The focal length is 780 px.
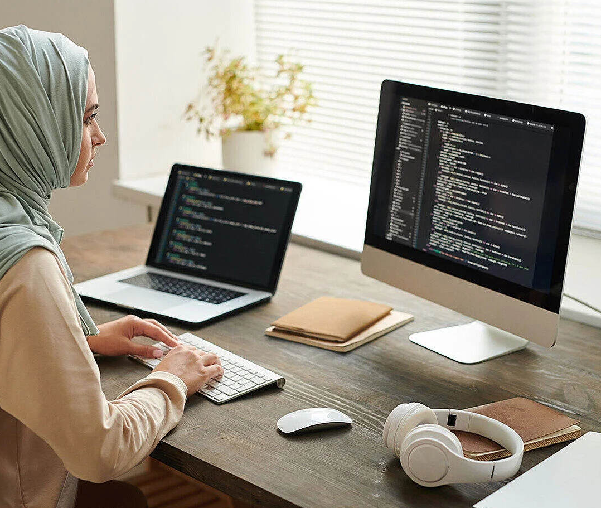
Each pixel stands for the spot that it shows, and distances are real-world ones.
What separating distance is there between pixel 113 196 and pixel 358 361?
152 centimetres

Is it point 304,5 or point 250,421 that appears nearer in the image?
point 250,421

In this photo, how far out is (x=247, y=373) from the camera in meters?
1.34

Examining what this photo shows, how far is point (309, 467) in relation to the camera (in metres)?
1.07

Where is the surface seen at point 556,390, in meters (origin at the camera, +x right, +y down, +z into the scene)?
(0.43, 0.23, 1.32)

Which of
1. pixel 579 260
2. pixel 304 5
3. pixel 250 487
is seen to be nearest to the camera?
pixel 250 487

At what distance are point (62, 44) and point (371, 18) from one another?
1621 mm

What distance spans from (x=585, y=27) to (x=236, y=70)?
45.4 inches

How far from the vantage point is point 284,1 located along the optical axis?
113 inches

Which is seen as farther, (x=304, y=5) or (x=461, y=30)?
(x=304, y=5)

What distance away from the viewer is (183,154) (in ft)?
9.39

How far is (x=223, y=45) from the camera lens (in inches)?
113

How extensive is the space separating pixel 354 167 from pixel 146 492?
128cm

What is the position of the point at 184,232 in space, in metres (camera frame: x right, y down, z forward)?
(-0.27, -0.05, 1.83)

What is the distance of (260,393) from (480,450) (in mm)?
382

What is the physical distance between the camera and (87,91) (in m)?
1.20

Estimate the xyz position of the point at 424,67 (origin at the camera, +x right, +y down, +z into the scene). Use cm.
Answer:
(39, -59, 247)

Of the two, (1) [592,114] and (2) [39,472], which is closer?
(2) [39,472]

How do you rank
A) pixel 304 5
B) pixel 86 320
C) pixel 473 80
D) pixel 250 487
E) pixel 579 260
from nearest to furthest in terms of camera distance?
1. pixel 250 487
2. pixel 86 320
3. pixel 579 260
4. pixel 473 80
5. pixel 304 5

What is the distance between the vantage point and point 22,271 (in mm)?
1007

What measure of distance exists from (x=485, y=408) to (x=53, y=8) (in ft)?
6.53

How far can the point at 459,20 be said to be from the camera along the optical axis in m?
2.30

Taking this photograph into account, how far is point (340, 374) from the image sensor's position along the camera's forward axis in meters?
1.38
